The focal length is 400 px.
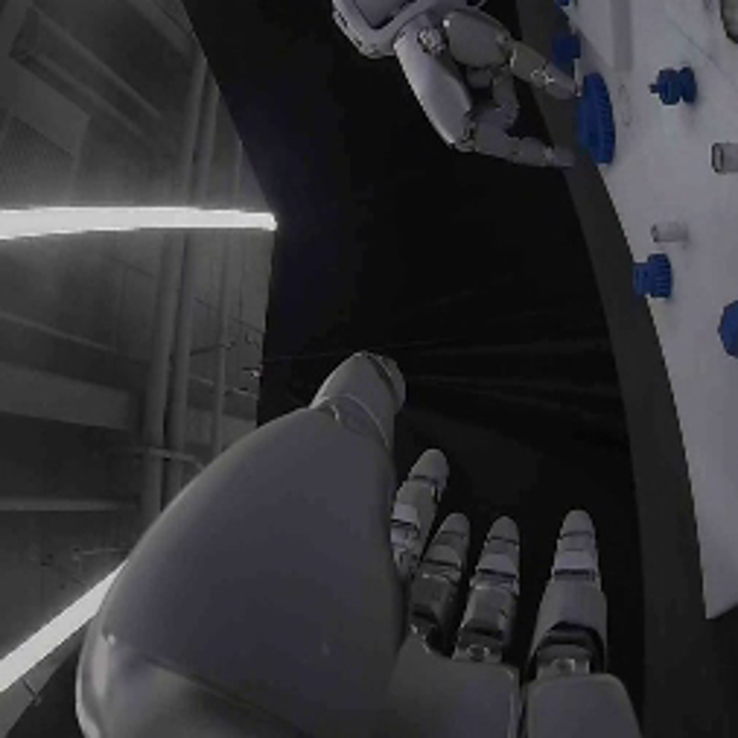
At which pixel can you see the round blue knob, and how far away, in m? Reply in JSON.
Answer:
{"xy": [596, 121], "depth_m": 0.234}

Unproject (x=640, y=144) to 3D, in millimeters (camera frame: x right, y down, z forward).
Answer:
(158, -102, 190)

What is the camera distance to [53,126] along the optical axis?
187.3 cm

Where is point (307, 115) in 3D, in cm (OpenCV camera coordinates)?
(-21.8, -79.1, 142.9)

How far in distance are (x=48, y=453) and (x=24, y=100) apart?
1.795 meters

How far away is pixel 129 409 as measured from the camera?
6.215 feet

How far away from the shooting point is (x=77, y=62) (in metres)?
1.987

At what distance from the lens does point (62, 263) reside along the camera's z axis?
1.813 m

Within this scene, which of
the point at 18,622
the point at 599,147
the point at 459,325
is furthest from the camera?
the point at 18,622

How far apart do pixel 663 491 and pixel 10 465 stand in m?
2.486

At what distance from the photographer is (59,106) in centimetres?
189.3

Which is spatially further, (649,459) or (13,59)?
(13,59)

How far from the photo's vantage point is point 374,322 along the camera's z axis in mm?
1258

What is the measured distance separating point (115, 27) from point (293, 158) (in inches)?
85.17

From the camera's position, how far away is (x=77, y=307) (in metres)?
1.903

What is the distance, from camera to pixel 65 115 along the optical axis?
6.356 feet

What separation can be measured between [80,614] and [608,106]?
1680 mm

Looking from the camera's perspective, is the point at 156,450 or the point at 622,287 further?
the point at 156,450
